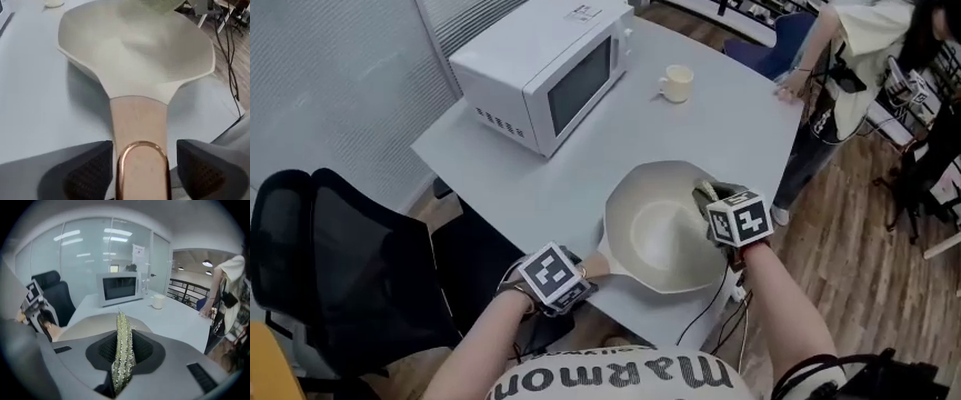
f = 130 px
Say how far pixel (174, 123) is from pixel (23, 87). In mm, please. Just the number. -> 278
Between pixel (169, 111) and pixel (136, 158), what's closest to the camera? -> pixel (136, 158)
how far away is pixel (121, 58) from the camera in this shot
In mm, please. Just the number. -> 258
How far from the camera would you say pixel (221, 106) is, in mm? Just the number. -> 230
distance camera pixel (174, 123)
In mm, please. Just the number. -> 202
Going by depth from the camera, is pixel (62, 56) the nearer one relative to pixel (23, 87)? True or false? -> False.
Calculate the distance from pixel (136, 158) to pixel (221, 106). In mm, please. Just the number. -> 248
